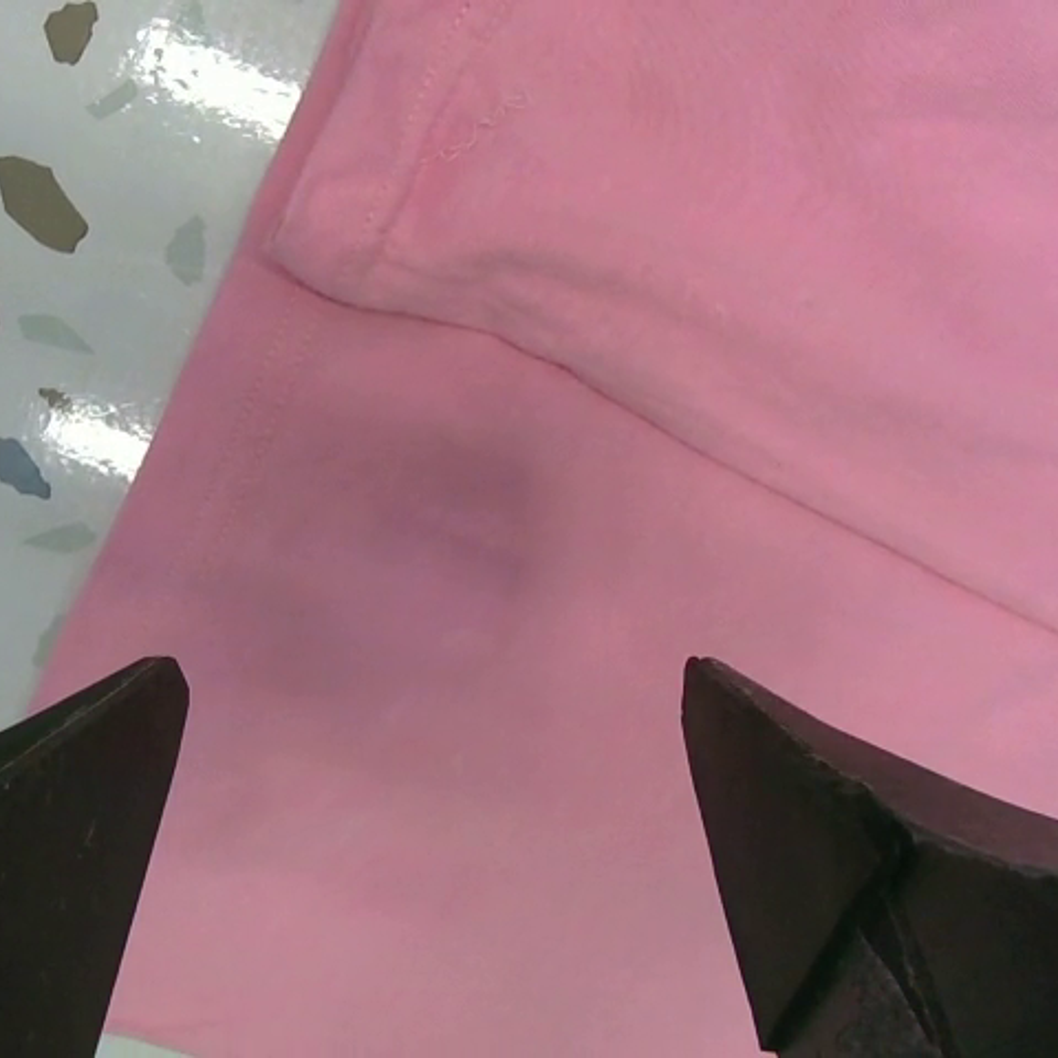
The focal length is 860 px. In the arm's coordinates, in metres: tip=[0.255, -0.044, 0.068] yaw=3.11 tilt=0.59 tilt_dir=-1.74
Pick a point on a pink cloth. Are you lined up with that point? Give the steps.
Pink cloth: pixel (843, 241)
Spot straight below the gripper: (416, 575)
Offset right in the picture ≈ 0.098 m
Offset up in the picture ≈ 0.077 m
Picture right, in the arm's axes = (cos(yaw), sin(yaw)) = (cos(3.11), sin(3.11)) = (-1.000, 0.032)
Picture up, in the arm's axes = (-sin(yaw), cos(yaw)) = (-0.032, -1.000)
Move = offset right × picture right + offset up × picture up = 0.098 × (-1.000, 0.032) + 0.077 × (-0.032, -1.000) = (-0.100, -0.074) m
Goal = tip + move = (0.255, -0.044) + (-0.100, -0.074) = (0.155, -0.118) m
Length of the move = √((-0.100)² + (-0.074)²) = 0.124 m
Lined up (within 0.02 m)? 0.124 ≥ 0.02, so no
